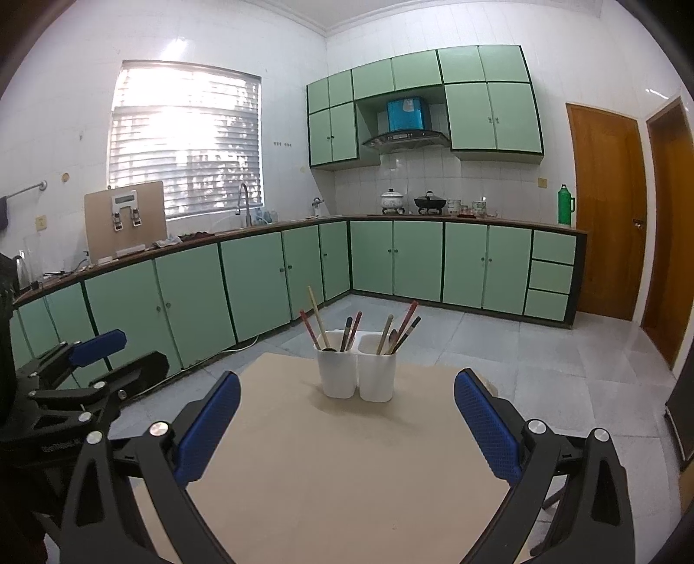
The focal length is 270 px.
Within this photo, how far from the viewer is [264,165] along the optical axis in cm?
221.0

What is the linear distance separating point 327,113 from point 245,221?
1.467m

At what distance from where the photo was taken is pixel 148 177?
136.4cm

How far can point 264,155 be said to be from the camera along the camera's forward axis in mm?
2186

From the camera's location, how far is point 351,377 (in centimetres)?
49.0

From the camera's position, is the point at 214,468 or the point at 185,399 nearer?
the point at 214,468

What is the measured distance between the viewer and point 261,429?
428mm

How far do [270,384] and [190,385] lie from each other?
1.081 meters

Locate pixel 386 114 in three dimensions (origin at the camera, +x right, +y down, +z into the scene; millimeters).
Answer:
(437, -1986, 2424)

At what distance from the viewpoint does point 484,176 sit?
2.131 metres

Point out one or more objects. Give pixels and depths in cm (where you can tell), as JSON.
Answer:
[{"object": "white two-cup utensil holder", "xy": [357, 373], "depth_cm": 50.2}, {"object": "beige table", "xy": [338, 473], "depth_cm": 33.7}, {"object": "metal spoon", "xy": [393, 336]}]

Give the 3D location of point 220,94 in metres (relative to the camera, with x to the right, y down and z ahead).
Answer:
(-1.090, -1.738, 1.620)

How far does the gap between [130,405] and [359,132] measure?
2.898 m

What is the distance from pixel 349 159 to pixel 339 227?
2.378 feet

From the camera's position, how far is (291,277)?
197.2 centimetres

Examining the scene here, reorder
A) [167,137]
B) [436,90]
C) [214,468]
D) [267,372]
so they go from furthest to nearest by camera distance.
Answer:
[436,90]
[167,137]
[267,372]
[214,468]

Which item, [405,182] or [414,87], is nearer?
[414,87]

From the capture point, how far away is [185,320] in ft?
4.381
